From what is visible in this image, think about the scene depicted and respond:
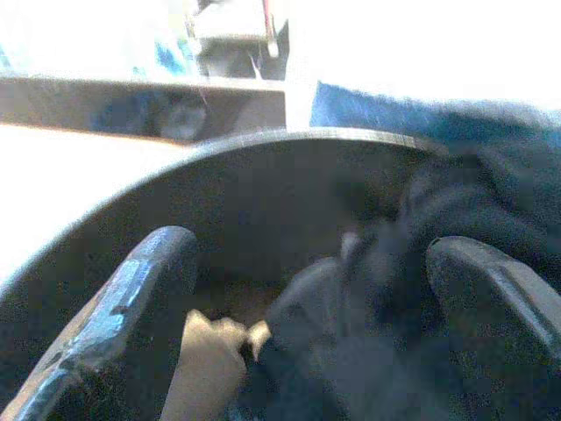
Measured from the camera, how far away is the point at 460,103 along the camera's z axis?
0.190 metres

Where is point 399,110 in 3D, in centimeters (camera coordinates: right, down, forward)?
(6.9, -6.0, 21.1)

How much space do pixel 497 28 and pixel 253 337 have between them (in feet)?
0.828

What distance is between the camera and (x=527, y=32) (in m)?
0.155

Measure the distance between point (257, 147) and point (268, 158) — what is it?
1.2cm

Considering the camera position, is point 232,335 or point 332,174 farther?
point 232,335

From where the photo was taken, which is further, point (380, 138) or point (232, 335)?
point (232, 335)

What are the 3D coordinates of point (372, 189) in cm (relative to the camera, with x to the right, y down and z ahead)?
(5.7, -1.4, 23.1)

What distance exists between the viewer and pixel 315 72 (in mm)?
235

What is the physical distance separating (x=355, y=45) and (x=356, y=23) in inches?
0.49

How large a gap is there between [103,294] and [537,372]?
80mm

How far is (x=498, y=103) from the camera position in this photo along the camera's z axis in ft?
0.595

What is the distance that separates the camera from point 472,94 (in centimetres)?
18.4

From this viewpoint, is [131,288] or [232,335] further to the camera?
[232,335]

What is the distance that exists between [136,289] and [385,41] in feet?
0.574

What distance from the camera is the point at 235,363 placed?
25.3cm

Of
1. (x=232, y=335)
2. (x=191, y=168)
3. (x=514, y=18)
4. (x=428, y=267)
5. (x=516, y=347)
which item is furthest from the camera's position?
(x=232, y=335)

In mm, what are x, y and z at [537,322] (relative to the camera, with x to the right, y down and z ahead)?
(45, 20, 63)

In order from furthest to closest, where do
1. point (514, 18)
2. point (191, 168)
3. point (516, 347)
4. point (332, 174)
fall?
1. point (332, 174)
2. point (191, 168)
3. point (514, 18)
4. point (516, 347)

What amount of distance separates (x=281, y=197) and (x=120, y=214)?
10.3 centimetres

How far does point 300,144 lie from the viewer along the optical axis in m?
0.210

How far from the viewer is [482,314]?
0.078m

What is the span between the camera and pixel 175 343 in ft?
0.268
